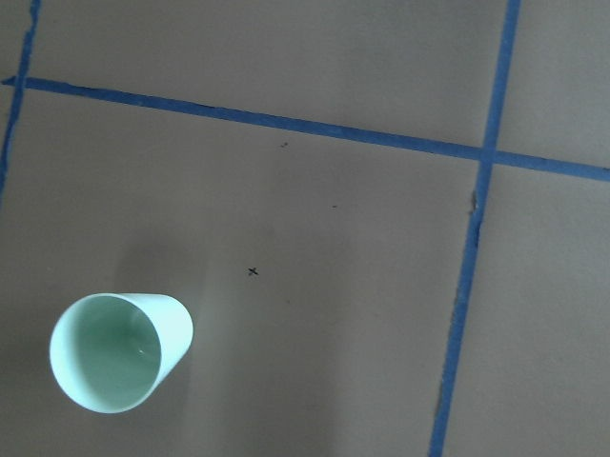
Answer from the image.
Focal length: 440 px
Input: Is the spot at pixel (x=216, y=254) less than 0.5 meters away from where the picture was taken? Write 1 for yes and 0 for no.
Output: 1
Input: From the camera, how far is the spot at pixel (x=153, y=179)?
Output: 0.367 meters
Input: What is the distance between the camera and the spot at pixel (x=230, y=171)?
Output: 0.360 meters
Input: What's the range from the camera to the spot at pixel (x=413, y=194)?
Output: 0.344 meters
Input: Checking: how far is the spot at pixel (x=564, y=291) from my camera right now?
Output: 0.329 meters
